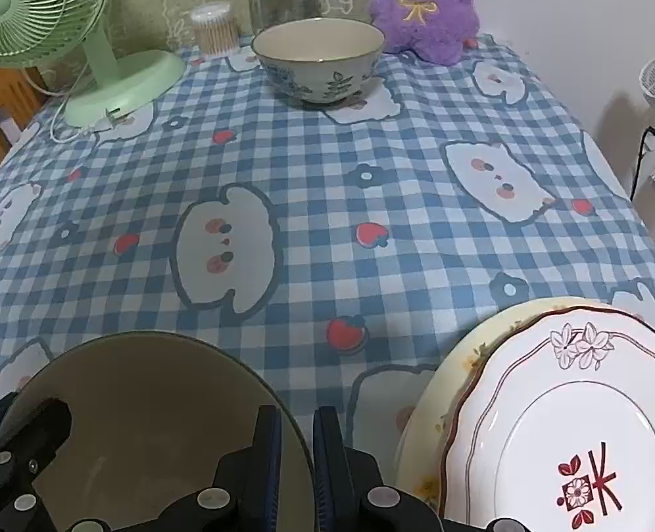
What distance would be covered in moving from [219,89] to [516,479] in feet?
1.491

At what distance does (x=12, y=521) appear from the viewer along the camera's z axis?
6.1 cm

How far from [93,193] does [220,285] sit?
18.5cm

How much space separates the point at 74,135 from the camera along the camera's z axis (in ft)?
1.325

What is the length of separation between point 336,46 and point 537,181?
9.44 inches

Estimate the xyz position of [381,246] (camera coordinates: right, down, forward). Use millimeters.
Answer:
(36, -14, 273)

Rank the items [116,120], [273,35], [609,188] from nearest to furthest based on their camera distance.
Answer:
[609,188] < [273,35] < [116,120]

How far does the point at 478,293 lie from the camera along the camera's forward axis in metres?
0.246

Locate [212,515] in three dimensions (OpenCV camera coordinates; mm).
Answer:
(-22, 48, 66)

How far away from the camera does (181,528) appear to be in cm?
6.1

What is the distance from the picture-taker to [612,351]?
17.4 centimetres

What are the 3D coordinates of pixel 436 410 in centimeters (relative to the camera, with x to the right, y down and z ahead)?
(4.9, 6.2, 16.5)

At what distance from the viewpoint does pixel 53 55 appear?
324mm

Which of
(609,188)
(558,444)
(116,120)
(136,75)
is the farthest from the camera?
(136,75)

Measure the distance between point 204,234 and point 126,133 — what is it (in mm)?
202

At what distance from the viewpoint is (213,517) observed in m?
0.066

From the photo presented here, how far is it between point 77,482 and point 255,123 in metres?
0.336

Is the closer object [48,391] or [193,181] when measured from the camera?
[48,391]

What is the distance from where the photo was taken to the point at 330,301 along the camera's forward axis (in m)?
0.249

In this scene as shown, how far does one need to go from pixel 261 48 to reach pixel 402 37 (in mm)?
185

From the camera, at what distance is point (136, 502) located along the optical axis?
0.445 ft

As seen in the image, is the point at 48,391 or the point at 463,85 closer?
the point at 48,391

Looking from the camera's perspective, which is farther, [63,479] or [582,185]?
[582,185]
